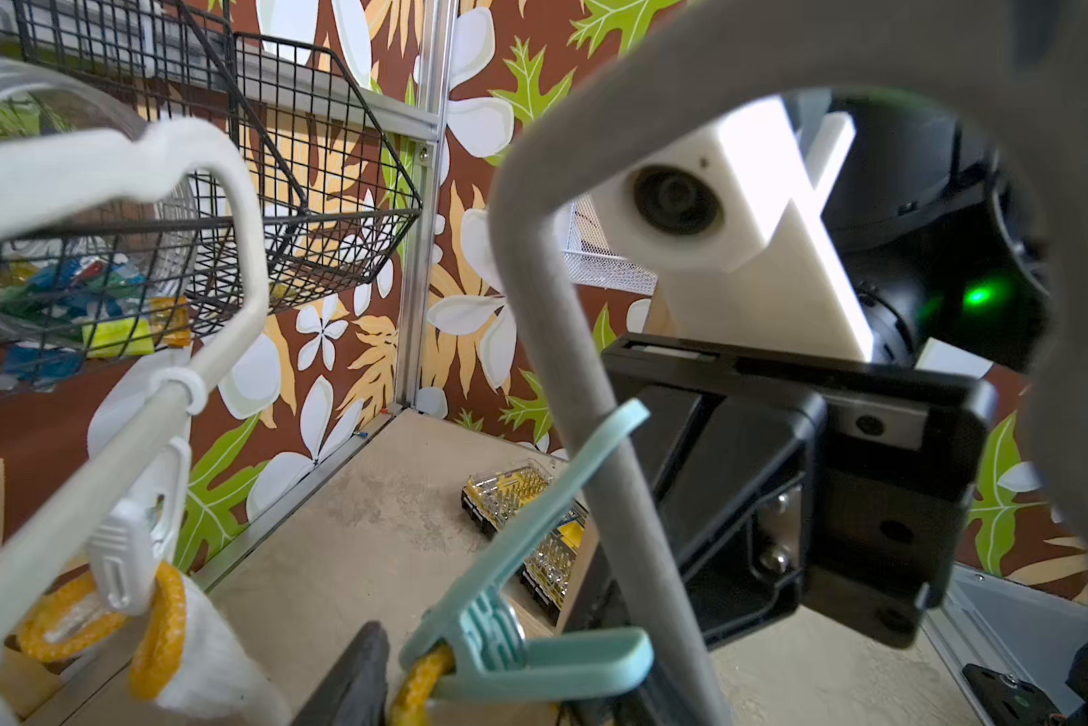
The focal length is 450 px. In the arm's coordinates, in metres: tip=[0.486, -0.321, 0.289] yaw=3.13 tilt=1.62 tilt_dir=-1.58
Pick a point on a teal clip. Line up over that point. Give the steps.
Teal clip: pixel (614, 662)
Where the gripper would land: (501, 646)
Offset right in the picture ≈ 0.014 m
Offset up in the picture ≈ -0.020 m
Picture right, in the arm's axes = (cos(yaw), sin(yaw)) = (cos(3.13), sin(3.13)) = (-1.000, 0.012)
Picture up, in the arm's axes = (-sin(yaw), cos(yaw)) = (-0.012, -1.000)
Move = offset right * picture right + offset up * picture up = 0.014 * (-1.000, 0.012) + (-0.020) * (-0.012, -1.000) = (-0.014, 0.020) m
Goal = tip + move = (0.486, -0.321) + (-0.014, 0.020) = (0.472, -0.301) m
Length of the move = sqrt((-0.014)^2 + 0.020^2) = 0.024 m
Already lined up (within 0.02 m)? 0.024 >= 0.02, so no
